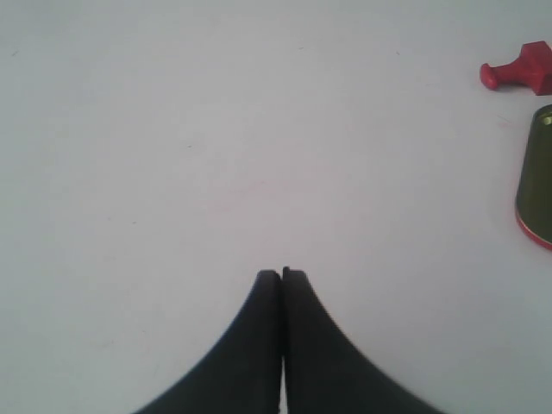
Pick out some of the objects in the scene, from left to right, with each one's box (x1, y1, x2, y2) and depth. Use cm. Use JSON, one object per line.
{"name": "red plastic part", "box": [480, 41, 552, 95], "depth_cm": 33.6}
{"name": "dark green can", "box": [516, 105, 552, 249], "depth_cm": 26.8}

